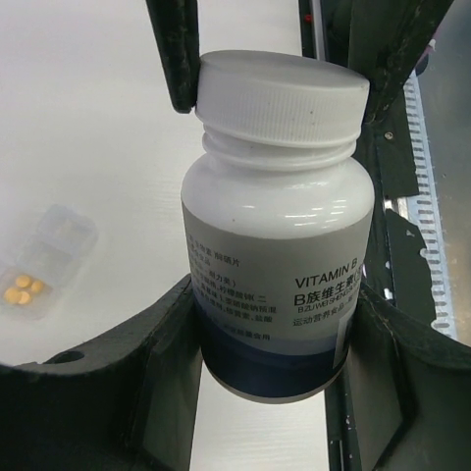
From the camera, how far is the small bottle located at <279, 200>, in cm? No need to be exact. 8 centimetres
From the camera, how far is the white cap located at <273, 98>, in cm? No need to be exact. 7 centimetres
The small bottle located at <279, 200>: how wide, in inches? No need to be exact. 2 inches
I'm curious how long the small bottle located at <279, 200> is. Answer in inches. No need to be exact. 4 inches
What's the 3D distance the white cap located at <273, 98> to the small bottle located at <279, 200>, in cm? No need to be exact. 2 centimetres
